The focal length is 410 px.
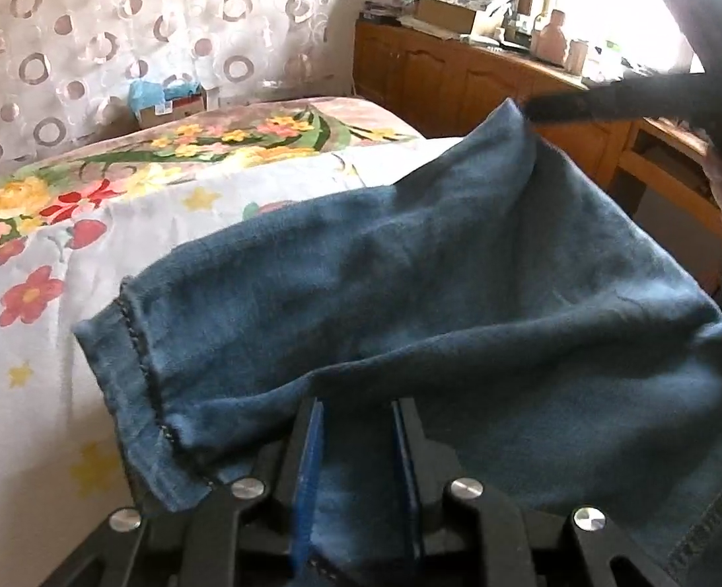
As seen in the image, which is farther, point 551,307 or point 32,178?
point 32,178

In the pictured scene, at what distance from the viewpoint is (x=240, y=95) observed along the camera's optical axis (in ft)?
5.763

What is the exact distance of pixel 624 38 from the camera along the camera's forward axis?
46.72 inches

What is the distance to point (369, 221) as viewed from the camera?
16.5cm

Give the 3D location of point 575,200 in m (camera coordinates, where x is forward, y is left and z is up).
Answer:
(0.187, -0.112, 0.049)

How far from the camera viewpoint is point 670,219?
47.82 inches

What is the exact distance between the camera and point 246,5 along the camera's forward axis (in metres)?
1.475

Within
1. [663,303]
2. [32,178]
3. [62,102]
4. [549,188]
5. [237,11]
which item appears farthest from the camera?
[237,11]

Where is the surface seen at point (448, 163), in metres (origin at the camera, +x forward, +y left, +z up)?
(0.190, -0.043, 0.064)

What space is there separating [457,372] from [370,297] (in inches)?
1.65

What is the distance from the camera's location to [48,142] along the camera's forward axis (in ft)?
4.408

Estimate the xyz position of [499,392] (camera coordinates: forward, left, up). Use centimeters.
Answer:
(14.0, -5.1, -3.6)

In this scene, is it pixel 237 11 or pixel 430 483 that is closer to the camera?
pixel 430 483

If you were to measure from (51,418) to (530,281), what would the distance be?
0.237 m

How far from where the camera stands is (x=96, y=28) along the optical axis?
1.175 m

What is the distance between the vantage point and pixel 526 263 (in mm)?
177

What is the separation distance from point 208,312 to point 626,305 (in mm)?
164

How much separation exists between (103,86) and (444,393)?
1.952m

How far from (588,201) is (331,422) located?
0.168 metres

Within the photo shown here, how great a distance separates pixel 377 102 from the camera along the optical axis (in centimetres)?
196.6

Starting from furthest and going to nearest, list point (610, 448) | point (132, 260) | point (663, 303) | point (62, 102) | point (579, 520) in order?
1. point (62, 102)
2. point (132, 260)
3. point (663, 303)
4. point (610, 448)
5. point (579, 520)

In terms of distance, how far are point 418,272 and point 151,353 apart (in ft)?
0.332

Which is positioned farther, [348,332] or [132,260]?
[132,260]
